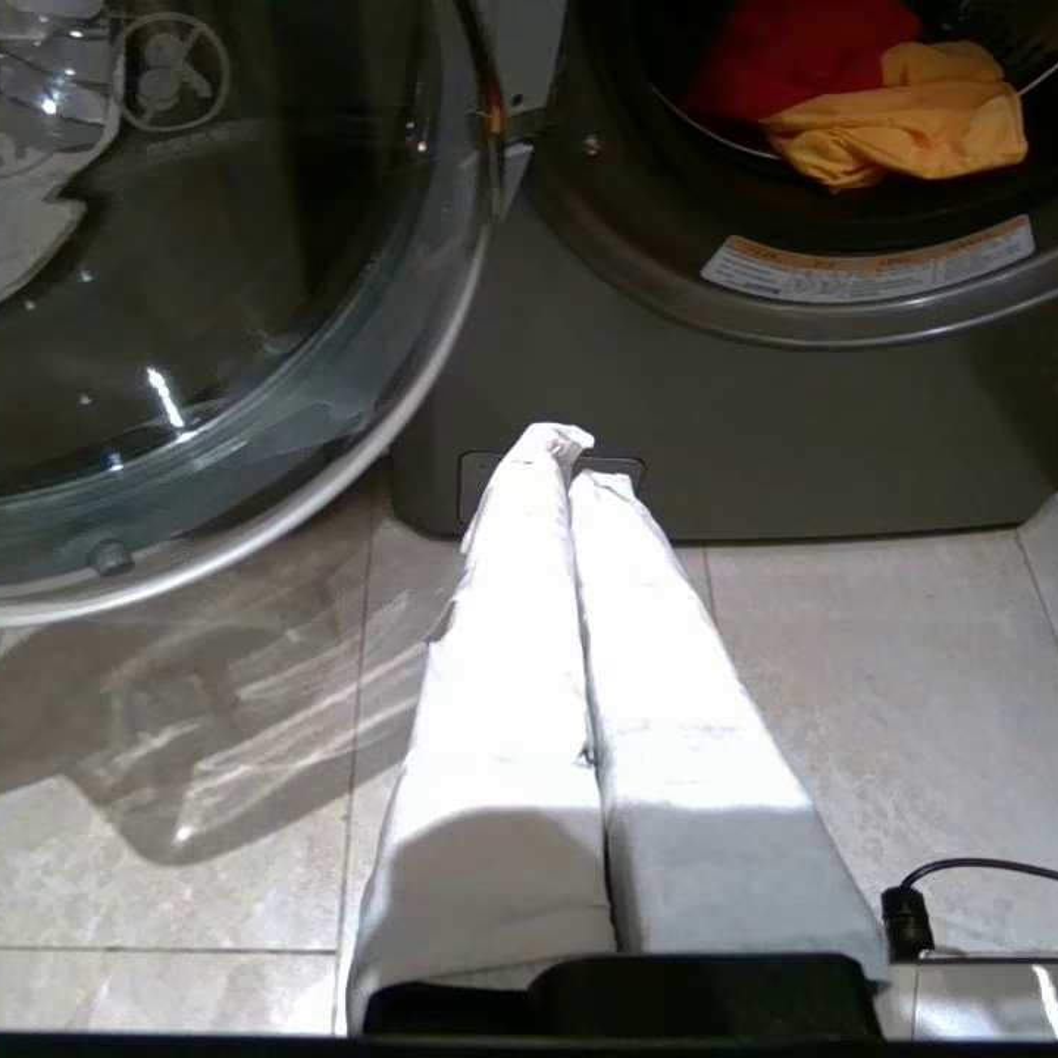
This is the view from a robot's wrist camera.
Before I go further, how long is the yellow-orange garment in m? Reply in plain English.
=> A ruler laid along the yellow-orange garment would read about 0.178 metres.
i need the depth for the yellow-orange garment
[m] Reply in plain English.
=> In this image, the depth of the yellow-orange garment is roughly 0.691 metres.
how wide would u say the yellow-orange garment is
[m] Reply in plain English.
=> The physical width of the yellow-orange garment comes out to 0.090 metres.
